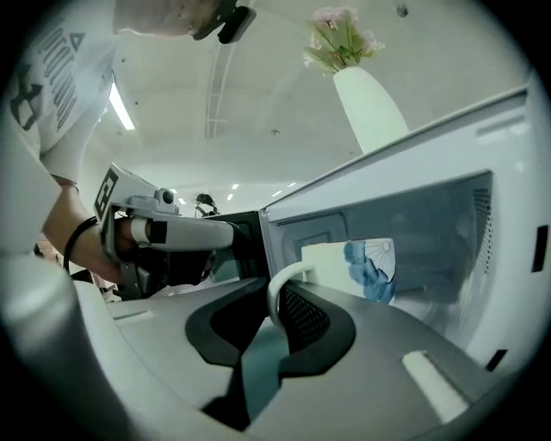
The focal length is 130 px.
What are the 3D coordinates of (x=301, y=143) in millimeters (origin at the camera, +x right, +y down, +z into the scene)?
(813, -2344, 3849)

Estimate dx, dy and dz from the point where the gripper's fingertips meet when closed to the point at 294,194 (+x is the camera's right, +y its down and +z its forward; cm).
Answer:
(3.2, -8.3, 6.8)

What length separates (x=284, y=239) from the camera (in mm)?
271

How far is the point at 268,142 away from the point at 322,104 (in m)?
1.78

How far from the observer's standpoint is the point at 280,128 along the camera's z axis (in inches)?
126.70

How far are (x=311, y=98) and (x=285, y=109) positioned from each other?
665 mm

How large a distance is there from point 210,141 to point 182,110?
1047 millimetres

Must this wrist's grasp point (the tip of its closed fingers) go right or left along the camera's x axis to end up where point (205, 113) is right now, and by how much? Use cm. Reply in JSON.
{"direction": "left", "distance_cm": 146.4}

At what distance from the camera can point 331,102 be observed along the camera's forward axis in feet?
7.97

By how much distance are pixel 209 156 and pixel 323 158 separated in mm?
3701

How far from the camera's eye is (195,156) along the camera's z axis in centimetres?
278.1

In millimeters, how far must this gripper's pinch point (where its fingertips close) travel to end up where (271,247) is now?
147

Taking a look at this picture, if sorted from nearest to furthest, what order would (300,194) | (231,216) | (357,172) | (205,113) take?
(357,172) → (300,194) → (231,216) → (205,113)

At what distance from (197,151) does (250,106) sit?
5.519ft

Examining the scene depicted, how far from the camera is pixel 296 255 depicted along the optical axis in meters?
0.30

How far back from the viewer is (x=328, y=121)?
3.06 m

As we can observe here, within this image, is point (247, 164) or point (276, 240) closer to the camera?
point (276, 240)

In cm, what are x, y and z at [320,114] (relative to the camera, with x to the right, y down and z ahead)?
(116.8, -267.5, 284.1)

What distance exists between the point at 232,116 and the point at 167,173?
6.810 feet

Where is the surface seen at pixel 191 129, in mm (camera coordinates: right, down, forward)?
(-2017, -2048, 2424)

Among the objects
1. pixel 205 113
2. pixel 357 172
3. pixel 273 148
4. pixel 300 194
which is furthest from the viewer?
pixel 273 148

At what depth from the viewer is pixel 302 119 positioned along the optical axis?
2.96 meters

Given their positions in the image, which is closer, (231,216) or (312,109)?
(231,216)

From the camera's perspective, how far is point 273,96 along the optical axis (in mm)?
2212

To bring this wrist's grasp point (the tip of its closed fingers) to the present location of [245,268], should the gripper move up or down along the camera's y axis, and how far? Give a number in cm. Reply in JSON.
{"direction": "down", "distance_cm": 5.2}

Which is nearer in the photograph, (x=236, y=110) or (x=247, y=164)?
(x=236, y=110)

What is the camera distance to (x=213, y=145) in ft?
9.57
